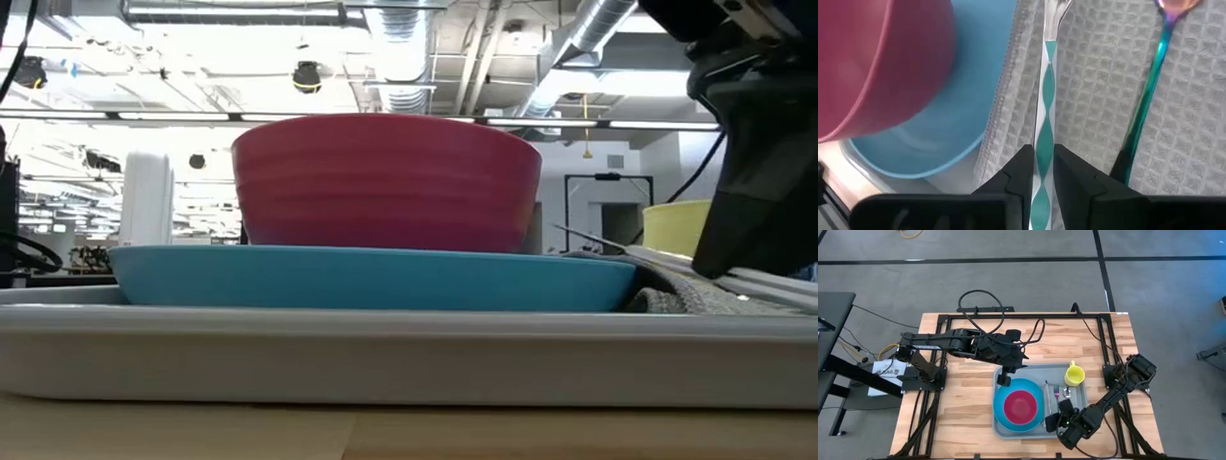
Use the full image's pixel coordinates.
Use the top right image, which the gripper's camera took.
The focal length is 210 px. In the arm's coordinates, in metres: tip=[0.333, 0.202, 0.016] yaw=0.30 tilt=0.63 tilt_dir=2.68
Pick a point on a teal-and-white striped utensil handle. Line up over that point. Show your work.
Teal-and-white striped utensil handle: at (1045, 96)
Where the gripper would land: (1042, 151)
Offset right in the image: about 0.004 m
Offset up in the image: about 0.028 m
Image right, in the arm's axes = (cos(yaw), sin(yaw)) = (cos(0.30), sin(0.30)) = (0.955, 0.296)
Image up, in the arm's axes = (-sin(yaw), cos(yaw)) = (-0.296, 0.955)
Move = offset right * image right + offset up * image up = 0.004 * (0.955, 0.296) + 0.028 * (-0.296, 0.955) = (-0.004, 0.028) m
Target = tip + move = (0.333, 0.202) + (-0.004, 0.028) = (0.329, 0.230) m
Length of the move = sqrt((-0.004)^2 + 0.028^2) = 0.028 m
Lined up before moving (within 0.02 m)? 0.028 >= 0.02, so no
